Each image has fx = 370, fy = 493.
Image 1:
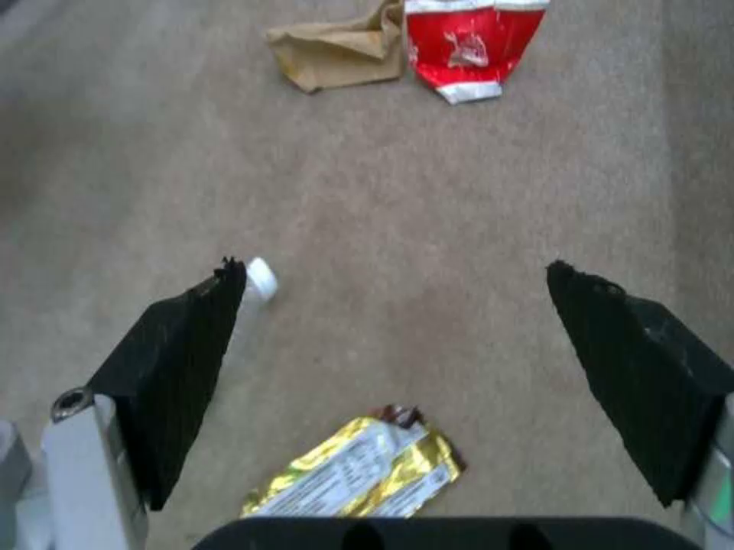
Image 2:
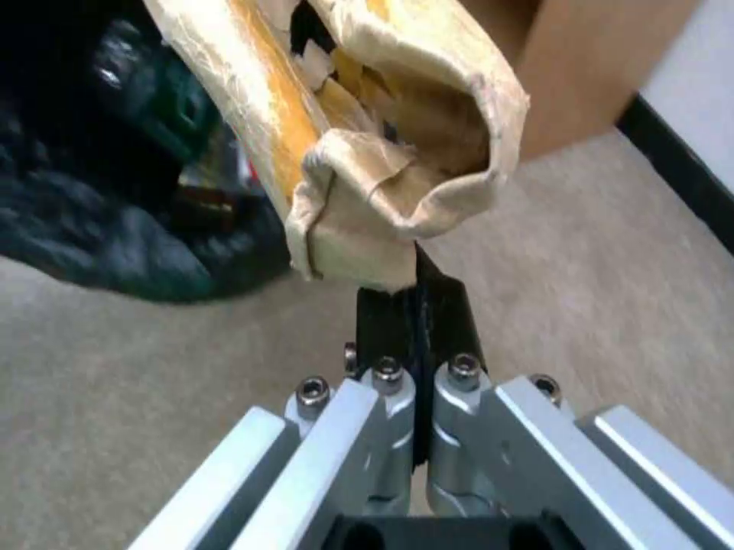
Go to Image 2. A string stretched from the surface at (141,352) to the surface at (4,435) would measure 11.1 cm.
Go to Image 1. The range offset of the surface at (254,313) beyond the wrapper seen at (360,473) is 8.3 cm.
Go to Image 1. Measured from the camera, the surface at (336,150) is 46.6 cm away.
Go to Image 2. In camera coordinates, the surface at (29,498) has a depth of 30.4 cm.
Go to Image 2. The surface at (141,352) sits 36.9 cm from the camera.
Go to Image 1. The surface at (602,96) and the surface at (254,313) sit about 46.4 cm from each other.
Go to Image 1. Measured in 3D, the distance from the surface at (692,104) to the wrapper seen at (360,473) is 50.4 cm.
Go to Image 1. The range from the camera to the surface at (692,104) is 44.4 cm.
